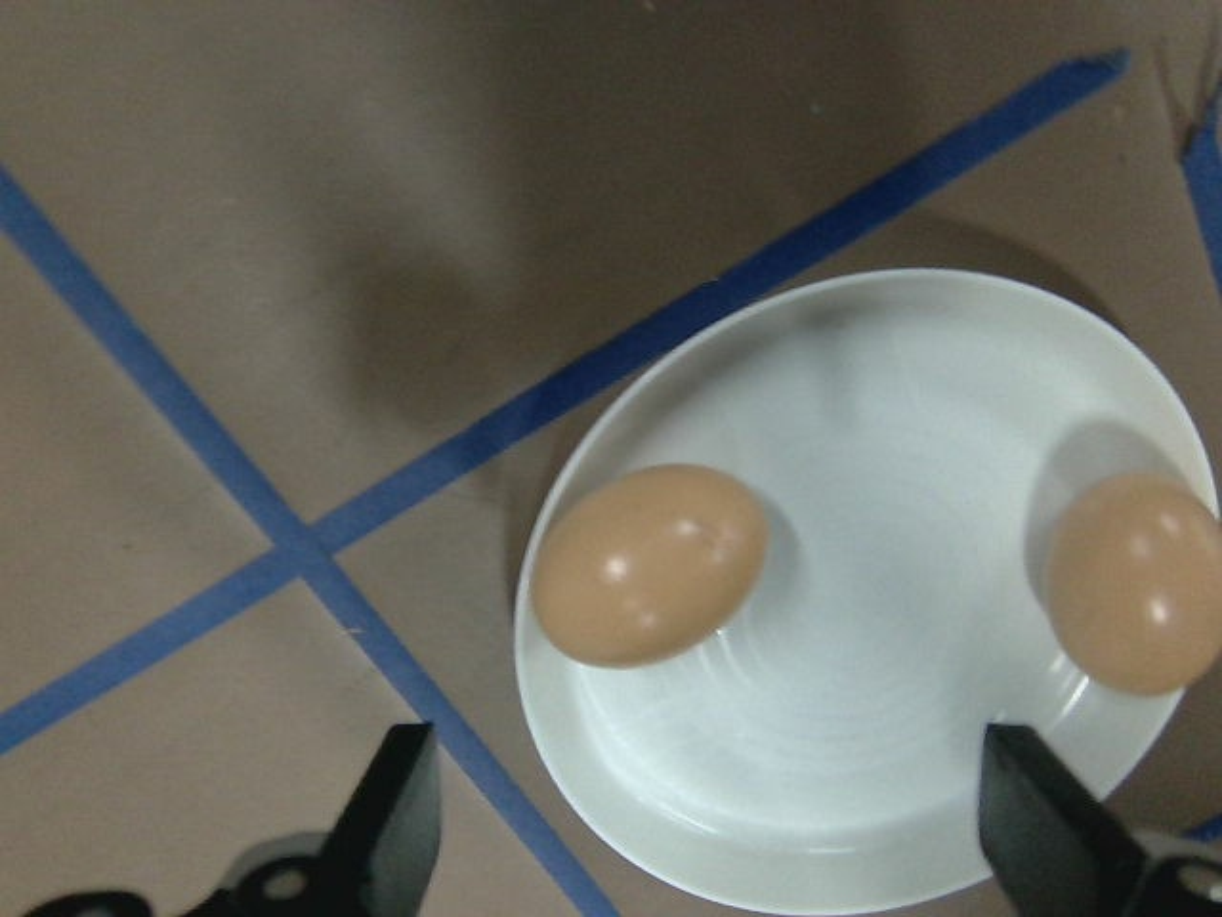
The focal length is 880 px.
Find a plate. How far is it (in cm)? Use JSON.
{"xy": [879, 629], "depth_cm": 24.2}
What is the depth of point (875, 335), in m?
0.209
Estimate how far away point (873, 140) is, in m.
0.199
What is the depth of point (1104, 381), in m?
0.215
